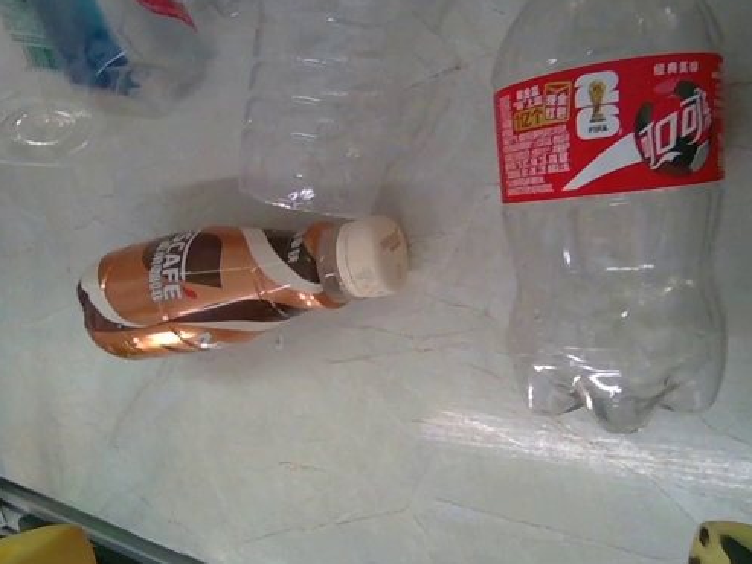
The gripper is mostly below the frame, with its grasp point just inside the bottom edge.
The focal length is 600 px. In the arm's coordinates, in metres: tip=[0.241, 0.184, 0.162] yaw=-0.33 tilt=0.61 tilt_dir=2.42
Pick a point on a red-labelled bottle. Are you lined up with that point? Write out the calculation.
Red-labelled bottle: pixel (609, 191)
Where the gripper would land if it went straight down: (570, 383)
Offset right in the image ≈ 0.008 m
Offset up in the image ≈ 0.054 m
Image right, in the arm's axes = (cos(yaw), sin(yaw)) = (cos(-0.33), sin(-0.33)) = (0.946, -0.324)
Image up, in the arm's axes = (-sin(yaw), cos(yaw)) = (0.324, 0.946)
Move = offset right · image right + offset up · image up = 0.008 · (0.946, -0.324) + 0.054 · (0.324, 0.946) = (0.025, 0.048) m
Goal = tip + move = (0.241, 0.184) + (0.025, 0.048) = (0.266, 0.232) m
Length of the move = √(0.025² + 0.048²) = 0.054 m
Lined up (within 0.02 m)? 0.054 ≥ 0.02, so no
